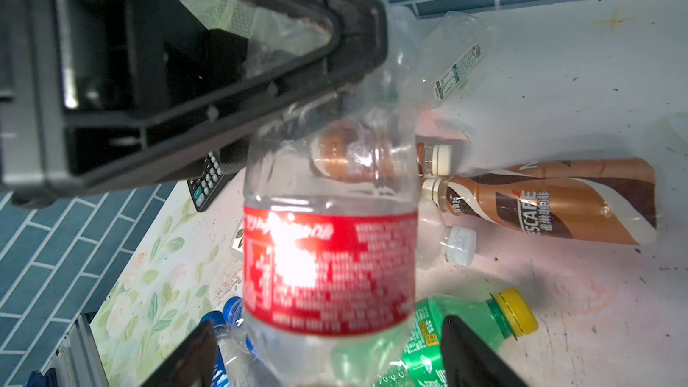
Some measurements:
- distance from fingertips to the red-labelled bottle at column 330, row 268: 3.0 centimetres
